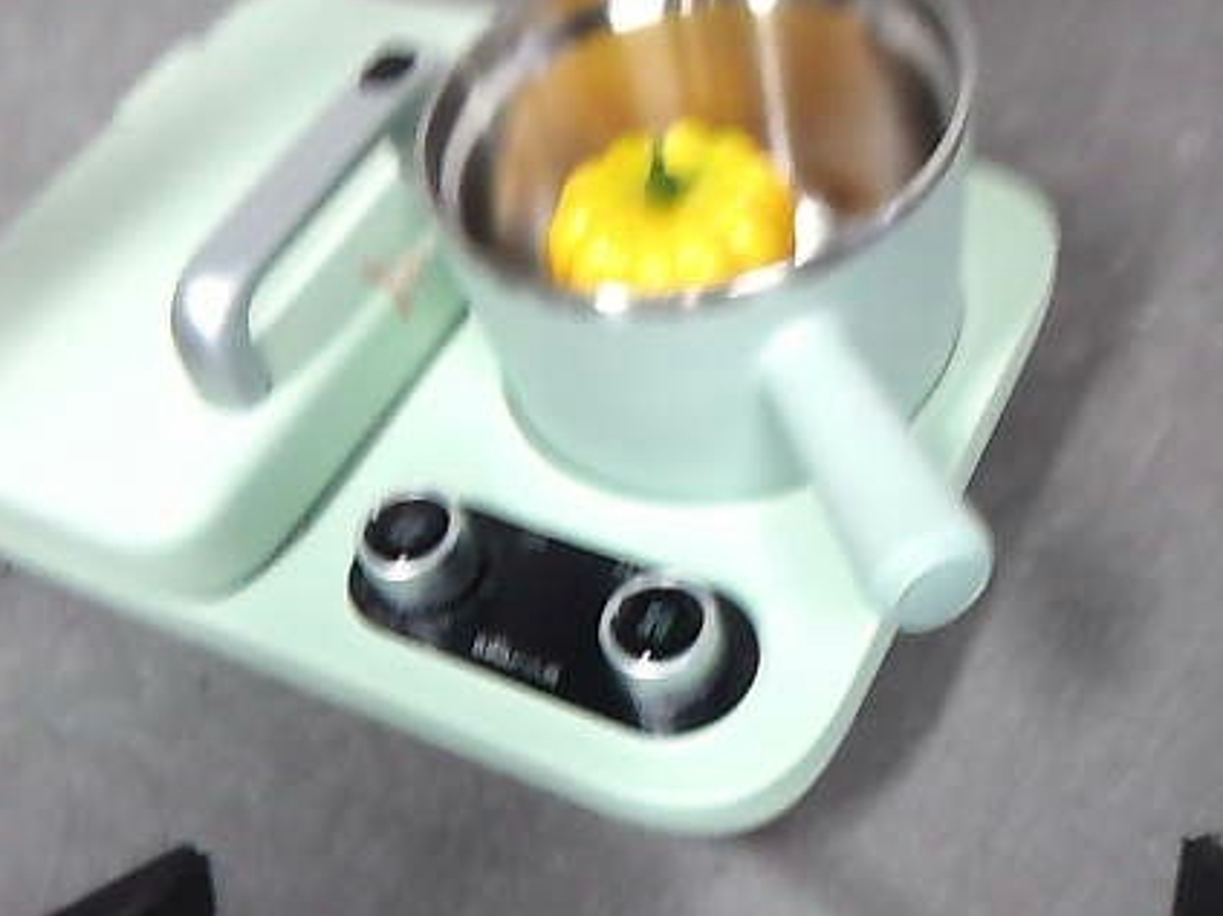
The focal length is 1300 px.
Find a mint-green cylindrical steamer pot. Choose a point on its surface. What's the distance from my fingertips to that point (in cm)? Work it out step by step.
Where the fingertips would meet: at (701, 886), depth ~ 12.3 cm
Mint-green cylindrical steamer pot: at (779, 377), depth ~ 33.8 cm
Forward = object depth - fingertip depth = 33.8 - 12.3 = 21.5 cm
Right of the fingertips ~ 2.2 cm
Down from the fingertips ~ -8.1 cm
Distance = sqrt(forward**2 + right**2 + down**2) = sqrt(21.5**2 + 2.2**2 + (-8.1)**2) = 23.1 cm
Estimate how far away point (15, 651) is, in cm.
48.1
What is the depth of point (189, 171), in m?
0.471
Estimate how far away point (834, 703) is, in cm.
35.5
